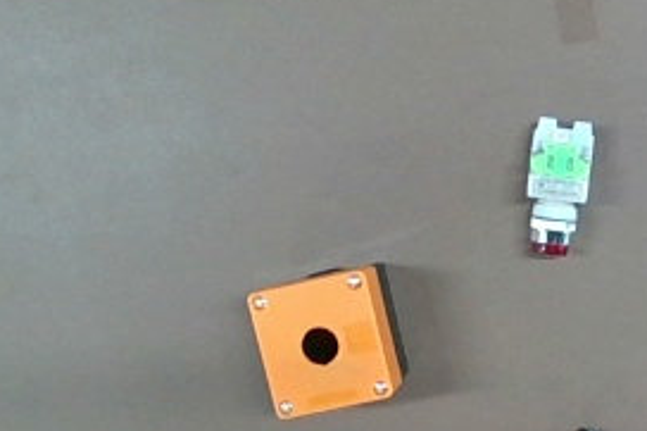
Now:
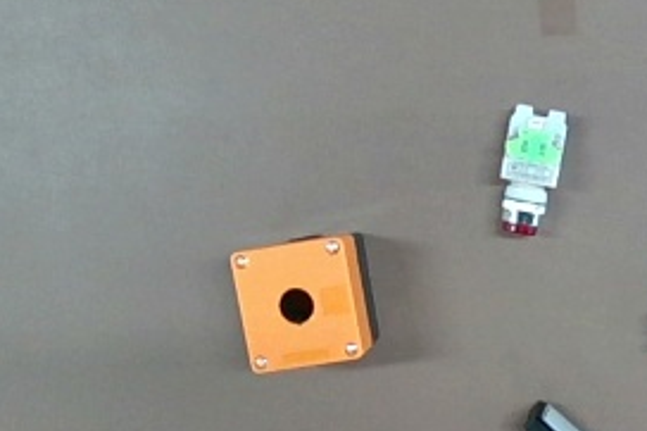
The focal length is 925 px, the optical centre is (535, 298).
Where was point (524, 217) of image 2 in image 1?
[554, 236]
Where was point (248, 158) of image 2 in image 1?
[260, 191]
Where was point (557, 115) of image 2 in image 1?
[583, 126]
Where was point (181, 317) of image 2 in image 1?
[200, 363]
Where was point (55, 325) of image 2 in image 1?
[69, 378]
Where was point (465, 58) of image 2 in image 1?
[481, 72]
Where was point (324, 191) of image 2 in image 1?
[341, 221]
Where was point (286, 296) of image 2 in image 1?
[309, 336]
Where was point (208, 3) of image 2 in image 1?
[208, 32]
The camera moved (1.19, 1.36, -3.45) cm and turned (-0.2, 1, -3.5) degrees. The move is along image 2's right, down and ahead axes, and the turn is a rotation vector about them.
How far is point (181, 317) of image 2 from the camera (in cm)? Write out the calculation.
Match in image 1: (200, 363)
Lens distortion: small
With the camera's turn undone = (200, 363) rotated by (0.2, -1, 3.5) degrees = (178, 339)
Shift in y = 339 - 317 = 22 px
Pixels from centre = 339 - 298 = 41 px
Depth = (focal length * move down - pixels from centre * move ahead) / shift = (925 * 1.36 - 41 * (-3.45)) / 22 = (1258 - (-141.45)) / 22 = 1399.45 / 22 = 63.6 cm
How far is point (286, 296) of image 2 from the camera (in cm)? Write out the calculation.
Match in image 1: (309, 336)
Lens distortion: small
With the camera's turn undone = (309, 336) rotated by (0.2, -1, 3.5) degrees = (290, 319)
Shift in y = 319 - 296 = 23 px
Pixels from centre = 319 - 298 = 21 px
Depth = (focal length * move down - pixels from centre * move ahead) / shift = (925 * 1.36 - 21 * (-3.45)) / 23 = (1258 - (-72.45)) / 23 = 1330.45 / 23 = 57.8 cm
